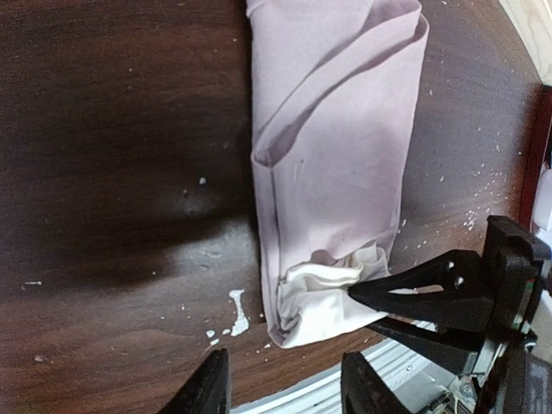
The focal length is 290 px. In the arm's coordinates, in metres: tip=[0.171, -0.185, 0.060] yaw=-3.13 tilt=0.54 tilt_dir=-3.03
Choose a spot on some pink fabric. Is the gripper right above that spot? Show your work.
Pink fabric: pixel (338, 62)
Where the gripper would land: (230, 286)
Error right in the picture ~ 0.051 m
Error up in the picture ~ 0.102 m
Picture right, in the arm's axes = (cos(yaw), sin(yaw)) = (cos(-3.13), sin(-3.13)) = (-1.000, -0.012)
Picture up, in the arm's axes = (-sin(yaw), cos(yaw)) = (0.012, -1.000)
Move = error right * picture right + error up * picture up = 0.051 * (-1.000, -0.012) + 0.102 * (0.012, -1.000) = (-0.050, -0.103) m
Goal = tip + move = (0.171, -0.185) + (-0.050, -0.103) = (0.121, -0.288) m
Distance to move = sqrt((-0.050)**2 + (-0.103)**2) = 0.114 m
Lined up (within 0.02 m)? 0.114 >= 0.02, so no
